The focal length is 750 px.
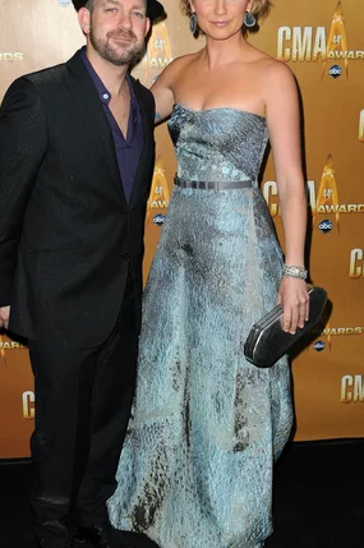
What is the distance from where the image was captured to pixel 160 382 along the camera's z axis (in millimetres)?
2884

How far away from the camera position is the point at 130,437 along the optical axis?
9.93 feet

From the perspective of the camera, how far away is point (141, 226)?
108 inches

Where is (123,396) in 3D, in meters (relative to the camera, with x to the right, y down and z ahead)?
(-0.23, 0.48, 2.94)

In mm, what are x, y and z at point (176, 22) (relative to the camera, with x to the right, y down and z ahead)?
(-23, -1103, 3304)

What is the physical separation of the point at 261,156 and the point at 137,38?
59 centimetres

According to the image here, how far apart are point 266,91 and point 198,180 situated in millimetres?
383

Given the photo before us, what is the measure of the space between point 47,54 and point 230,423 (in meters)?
1.77

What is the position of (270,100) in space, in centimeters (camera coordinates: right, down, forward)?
(30, -59, 258)

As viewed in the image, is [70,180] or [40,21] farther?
[40,21]

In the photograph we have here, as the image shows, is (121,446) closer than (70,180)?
No

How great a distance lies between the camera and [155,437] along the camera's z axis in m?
2.93

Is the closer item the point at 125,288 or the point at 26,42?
the point at 125,288

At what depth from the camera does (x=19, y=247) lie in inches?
102

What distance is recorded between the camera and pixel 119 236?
2.61 meters

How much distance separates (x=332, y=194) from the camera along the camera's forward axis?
11.8ft

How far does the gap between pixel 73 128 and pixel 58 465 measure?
1.21 meters

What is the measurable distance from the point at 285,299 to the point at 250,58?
33.8 inches

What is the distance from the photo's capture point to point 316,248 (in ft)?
12.0

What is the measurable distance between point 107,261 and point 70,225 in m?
0.18

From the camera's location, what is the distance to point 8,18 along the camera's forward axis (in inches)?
126
